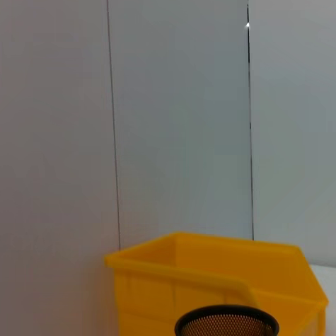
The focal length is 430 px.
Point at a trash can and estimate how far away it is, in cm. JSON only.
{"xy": [227, 324], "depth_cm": 38.1}
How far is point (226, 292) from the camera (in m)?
0.413
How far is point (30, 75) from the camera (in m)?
0.429
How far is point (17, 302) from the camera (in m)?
0.424
